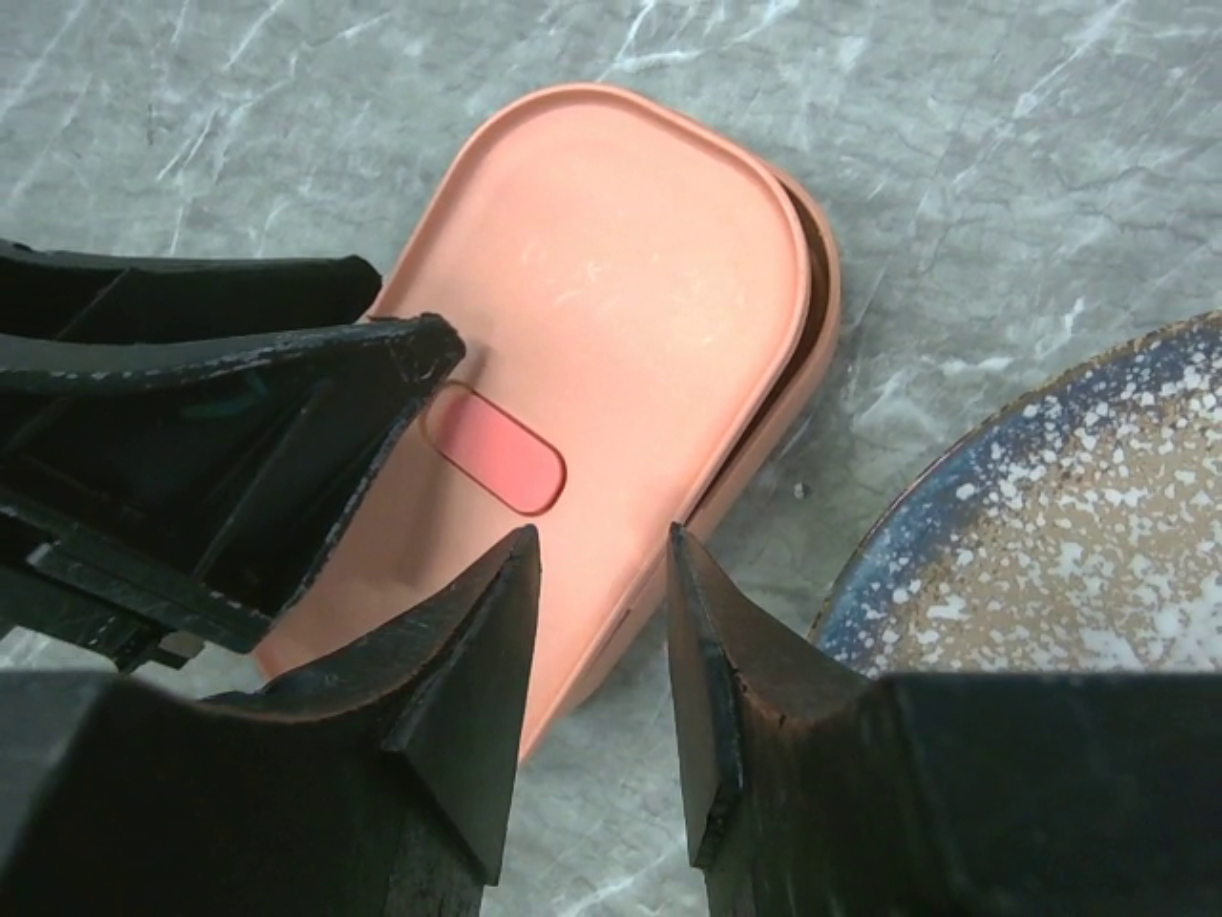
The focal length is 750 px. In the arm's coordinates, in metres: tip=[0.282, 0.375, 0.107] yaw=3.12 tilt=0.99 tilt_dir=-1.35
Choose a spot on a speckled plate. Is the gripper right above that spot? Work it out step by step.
Speckled plate: pixel (1054, 545)
Where the gripper would land: (650, 540)
Gap right in the picture ≈ 0.094 m
Gap up in the picture ≈ -0.002 m
Picture right, in the arm's axes = (cos(yaw), sin(yaw)) = (cos(3.12), sin(3.12)) = (-1.000, 0.022)
Picture up, in the arm's axes = (-sin(yaw), cos(yaw)) = (-0.022, -1.000)
Move = gap right * picture right + gap up * picture up = 0.094 * (-1.000, 0.022) + (-0.002) * (-0.022, -1.000) = (-0.094, 0.004) m
Goal = tip + move = (0.282, 0.375) + (-0.094, 0.004) = (0.188, 0.379) m
Length of the move = sqrt((-0.094)^2 + 0.004^2) = 0.094 m
Lined up (within 0.02 m)? 0.094 >= 0.02, so no
